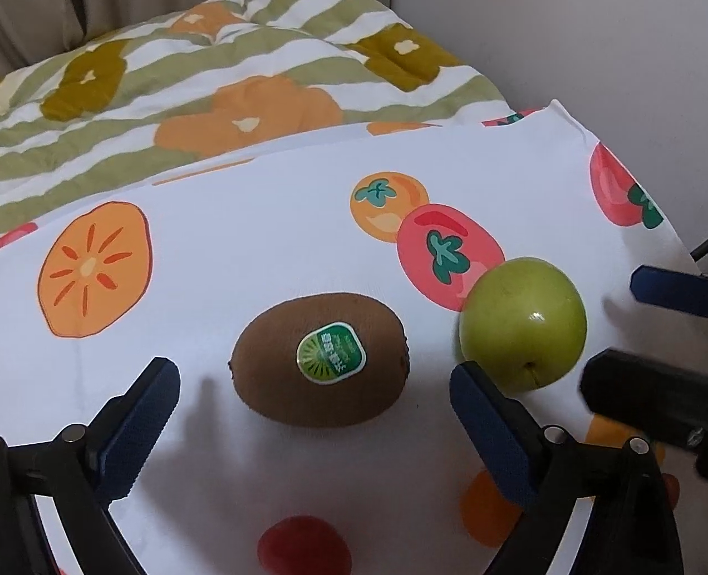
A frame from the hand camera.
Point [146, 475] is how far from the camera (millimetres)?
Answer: 109
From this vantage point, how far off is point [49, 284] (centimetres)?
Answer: 13.7
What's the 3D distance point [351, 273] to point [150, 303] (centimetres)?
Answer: 9.8
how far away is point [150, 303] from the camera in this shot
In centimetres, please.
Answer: 14.2
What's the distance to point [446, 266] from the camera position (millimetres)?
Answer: 169
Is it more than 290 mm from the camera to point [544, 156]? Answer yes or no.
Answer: no
